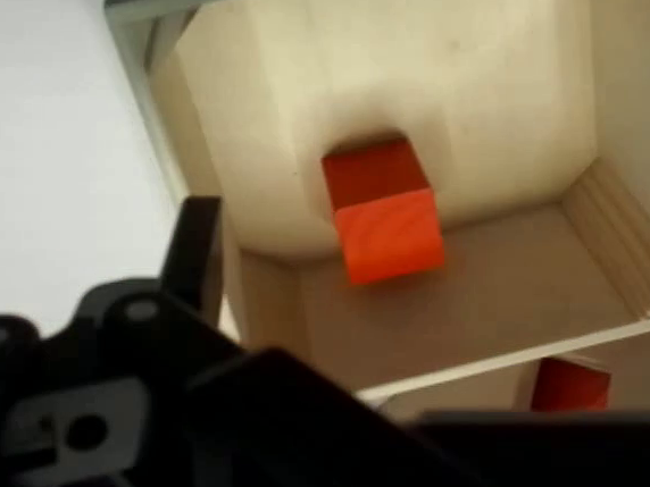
Please determine how far apart the red-orange block at (382, 196) and the orange block at (574, 387) are. Reply in plain English.
Close to 3.8 in.
How wide should I open the fingers to get around the red-orange block at (382, 196)? Reply in plain English.
My estimate is 1.2 in.
Estimate the camera's range to the orange block at (574, 387). Reply in plain English.
The depth is 10.8 in.
